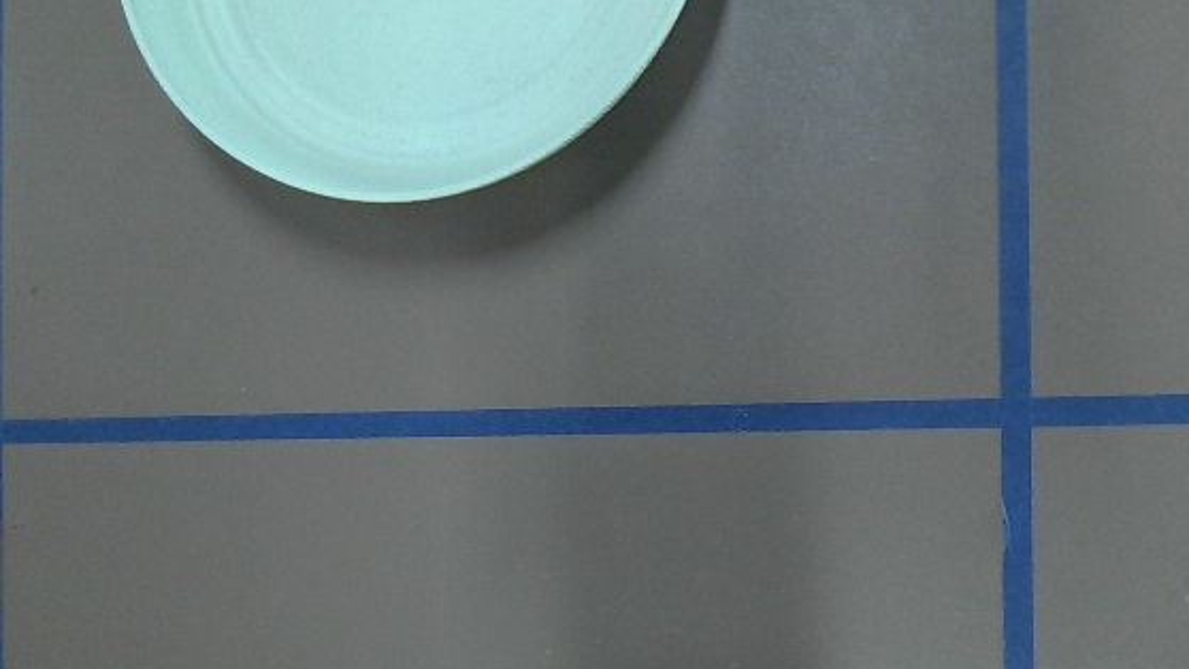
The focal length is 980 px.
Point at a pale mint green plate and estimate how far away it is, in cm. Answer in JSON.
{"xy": [363, 79], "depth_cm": 37.1}
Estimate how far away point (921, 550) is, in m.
0.347
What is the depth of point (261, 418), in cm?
38.7
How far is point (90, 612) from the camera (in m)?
0.400
